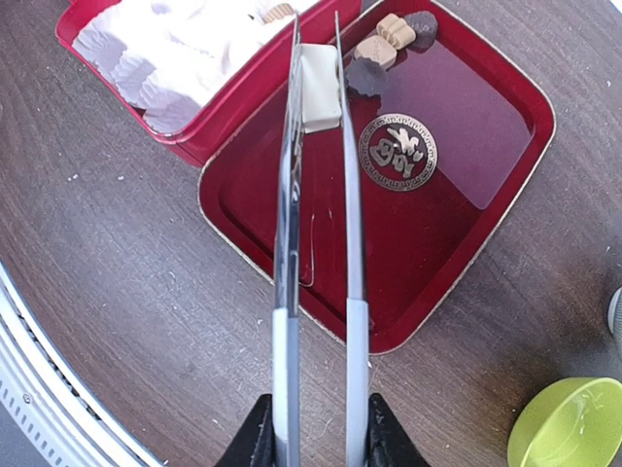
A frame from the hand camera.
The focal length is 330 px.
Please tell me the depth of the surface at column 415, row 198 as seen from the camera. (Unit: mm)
214 millimetres

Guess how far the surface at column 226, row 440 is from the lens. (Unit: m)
0.204 metres

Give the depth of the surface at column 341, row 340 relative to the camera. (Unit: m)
0.190 metres

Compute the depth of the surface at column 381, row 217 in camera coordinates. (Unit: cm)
21.3 centimetres

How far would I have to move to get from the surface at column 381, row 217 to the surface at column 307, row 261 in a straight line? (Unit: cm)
5.6 centimetres

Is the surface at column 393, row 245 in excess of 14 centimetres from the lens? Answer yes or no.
yes

